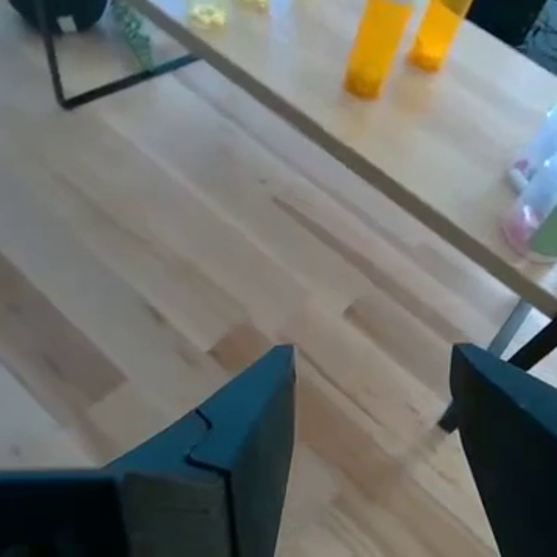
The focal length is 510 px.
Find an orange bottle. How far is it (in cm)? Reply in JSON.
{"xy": [371, 64], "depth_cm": 26.9}
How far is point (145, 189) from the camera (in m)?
0.396
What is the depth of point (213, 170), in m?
0.427
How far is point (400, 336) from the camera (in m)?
0.377
